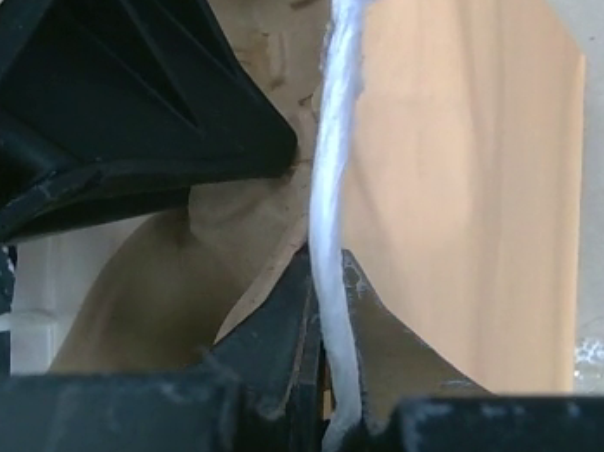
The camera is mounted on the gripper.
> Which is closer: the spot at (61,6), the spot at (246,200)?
the spot at (61,6)
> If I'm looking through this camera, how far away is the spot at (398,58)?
15.8 cm
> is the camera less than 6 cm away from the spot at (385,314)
no
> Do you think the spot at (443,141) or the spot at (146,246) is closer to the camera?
the spot at (443,141)
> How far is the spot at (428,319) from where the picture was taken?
15.3 cm
